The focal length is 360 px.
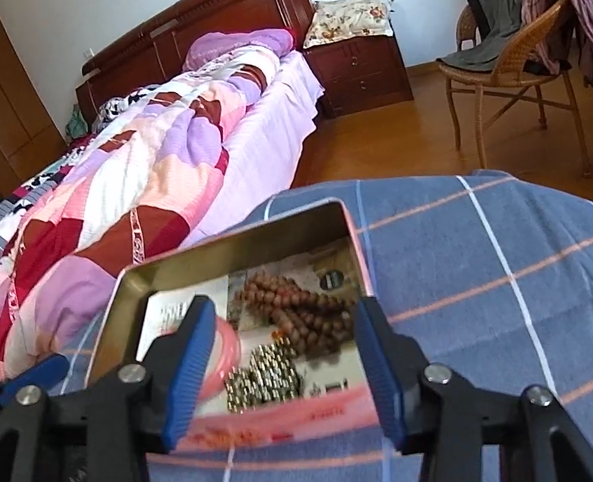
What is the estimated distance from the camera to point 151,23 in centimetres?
205.3

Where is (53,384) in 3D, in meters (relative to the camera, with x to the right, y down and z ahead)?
(-0.154, 0.096, 0.180)

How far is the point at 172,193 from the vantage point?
717 mm

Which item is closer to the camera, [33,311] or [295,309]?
[295,309]

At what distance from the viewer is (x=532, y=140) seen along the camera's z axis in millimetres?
1197

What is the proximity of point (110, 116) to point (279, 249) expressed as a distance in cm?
226.5

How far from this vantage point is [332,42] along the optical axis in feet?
5.763

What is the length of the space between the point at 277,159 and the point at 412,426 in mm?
1254

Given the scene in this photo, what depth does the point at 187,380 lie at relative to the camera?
0.282 ft

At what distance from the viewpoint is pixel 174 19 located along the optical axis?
2011mm

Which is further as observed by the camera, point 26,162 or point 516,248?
point 26,162

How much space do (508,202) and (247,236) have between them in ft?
0.666

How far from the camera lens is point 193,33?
2012 mm

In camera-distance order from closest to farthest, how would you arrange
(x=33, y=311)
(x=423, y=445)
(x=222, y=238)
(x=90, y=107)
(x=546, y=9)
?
(x=423, y=445), (x=222, y=238), (x=33, y=311), (x=546, y=9), (x=90, y=107)

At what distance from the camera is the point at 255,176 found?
1.094 metres

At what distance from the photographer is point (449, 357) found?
0.185m

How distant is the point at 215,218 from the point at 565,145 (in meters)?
1.317

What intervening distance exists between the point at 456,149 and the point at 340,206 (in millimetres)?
1354

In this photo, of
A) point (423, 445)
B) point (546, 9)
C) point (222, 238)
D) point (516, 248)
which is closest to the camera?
point (423, 445)

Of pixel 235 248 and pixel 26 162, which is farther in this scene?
pixel 26 162

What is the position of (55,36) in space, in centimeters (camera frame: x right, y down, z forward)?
(-212.4, -177.2, 226.3)

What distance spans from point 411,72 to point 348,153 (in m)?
0.947

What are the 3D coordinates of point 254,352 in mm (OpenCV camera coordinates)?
(-28, 76, 236)
